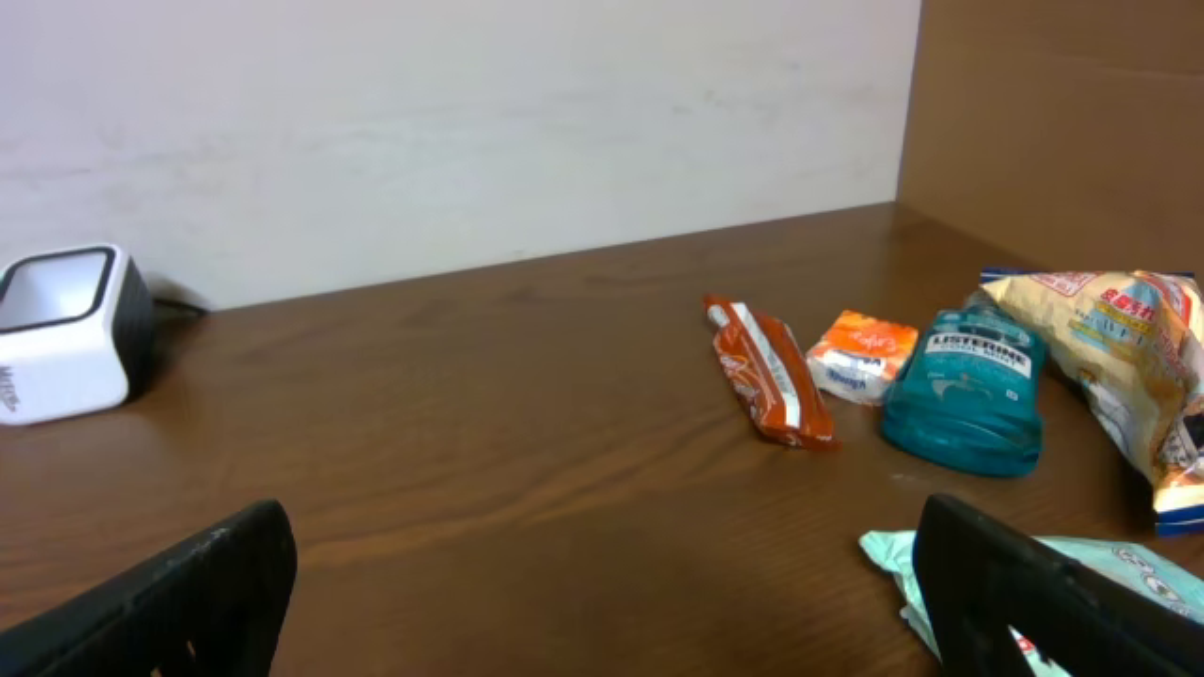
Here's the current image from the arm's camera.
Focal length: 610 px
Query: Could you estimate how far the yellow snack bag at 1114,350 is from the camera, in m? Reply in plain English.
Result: The yellow snack bag at 1114,350 appears at a camera distance of 0.356 m.
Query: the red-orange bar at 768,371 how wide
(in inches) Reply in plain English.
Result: A gripper closing on the red-orange bar at 768,371 needs an opening of about 2.0 in.
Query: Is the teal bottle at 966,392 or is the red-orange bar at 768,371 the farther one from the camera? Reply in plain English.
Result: From the camera's viewpoint, the farther of the teal bottle at 966,392 and the red-orange bar at 768,371 is the red-orange bar.
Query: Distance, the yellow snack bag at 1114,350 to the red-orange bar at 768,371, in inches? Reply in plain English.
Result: From the yellow snack bag at 1114,350 to the red-orange bar at 768,371 it is 7.8 in.
